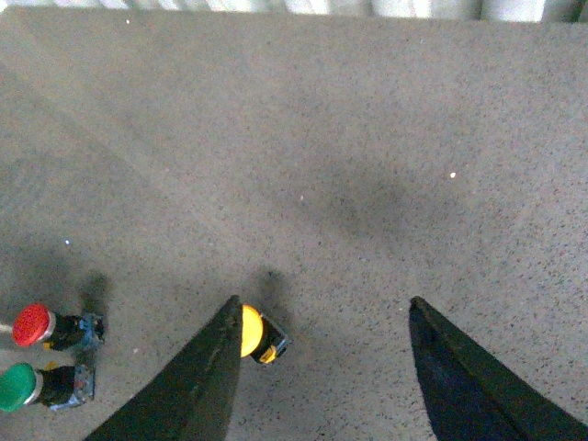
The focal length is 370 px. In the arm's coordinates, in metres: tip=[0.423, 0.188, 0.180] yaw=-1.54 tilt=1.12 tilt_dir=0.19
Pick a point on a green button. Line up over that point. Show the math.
Green button: at (19, 380)
Going straight down, the gripper lands at: (388, 403)
Offset right in the image ≈ -0.305 m
Offset up in the image ≈ 0.016 m
Image right, in the arm's axes = (cos(yaw), sin(yaw)) = (cos(-1.54), sin(-1.54)) = (0.031, -1.000)
Image up, in the arm's axes = (-sin(yaw), cos(yaw)) = (1.000, 0.031)
Move = offset right * image right + offset up * image up = -0.305 * (0.031, -1.000) + 0.016 * (1.000, 0.031) = (0.007, 0.305) m
New position = tip + move = (0.423, 0.188) + (0.007, 0.305) = (0.430, 0.493) m
Distance to move = sqrt(0.007^2 + 0.305^2) = 0.305 m
Lined up to begin with (within 0.02 m)? 0.305 >= 0.02, so no
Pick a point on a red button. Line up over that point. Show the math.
Red button: at (31, 323)
Going straight down, the gripper lands at: (388, 403)
Offset right in the image ≈ -0.310 m
Offset up in the image ≈ 0.065 m
Image right, in the arm's axes = (cos(yaw), sin(yaw)) = (cos(-1.54), sin(-1.54)) = (0.031, -1.000)
Image up, in the arm's axes = (-sin(yaw), cos(yaw)) = (1.000, 0.031)
Move = offset right * image right + offset up * image up = -0.310 * (0.031, -1.000) + 0.065 * (1.000, 0.031) = (0.055, 0.312) m
New position = tip + move = (0.423, 0.188) + (0.055, 0.312) = (0.478, 0.500) m
Distance to move = sqrt(0.055^2 + 0.312^2) = 0.317 m
Lined up to begin with (within 0.02 m)? 0.317 >= 0.02, so no
